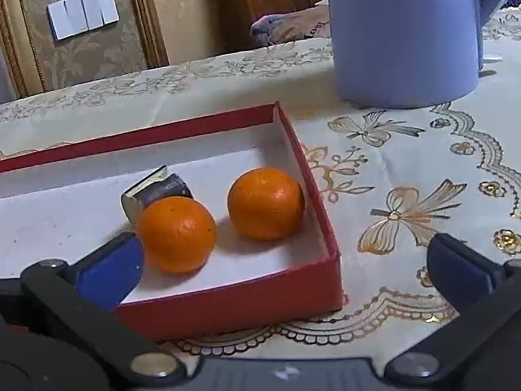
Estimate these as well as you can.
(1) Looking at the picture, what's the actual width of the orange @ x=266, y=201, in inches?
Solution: about 1.7 inches
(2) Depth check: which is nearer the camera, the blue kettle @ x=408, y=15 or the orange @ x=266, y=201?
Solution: the orange
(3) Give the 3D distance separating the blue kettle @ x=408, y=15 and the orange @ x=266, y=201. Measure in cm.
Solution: about 22.4 centimeters
